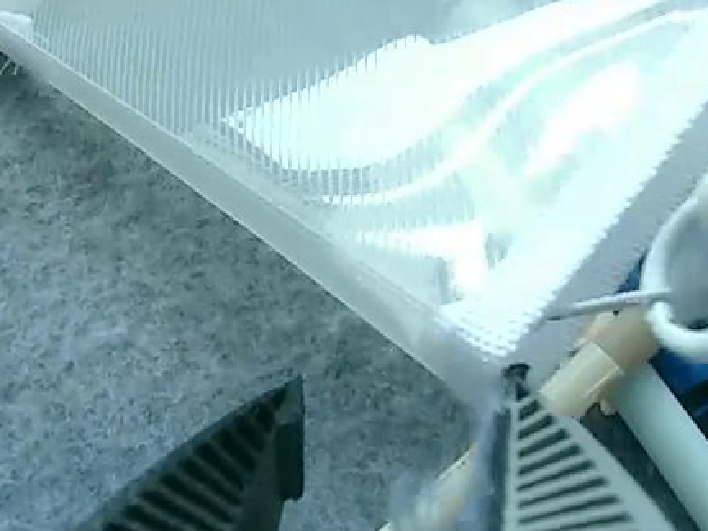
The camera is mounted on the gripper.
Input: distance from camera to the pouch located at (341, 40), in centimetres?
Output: About 22.6 cm from the camera.
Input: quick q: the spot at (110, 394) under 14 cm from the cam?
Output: nope
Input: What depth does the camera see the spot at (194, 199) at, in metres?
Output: The spot at (194, 199) sits about 0.225 m away.
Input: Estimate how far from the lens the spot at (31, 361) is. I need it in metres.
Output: 0.212 m from the camera.
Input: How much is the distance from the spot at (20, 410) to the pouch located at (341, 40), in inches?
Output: roughly 5.6 in
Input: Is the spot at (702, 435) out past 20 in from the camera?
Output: nope
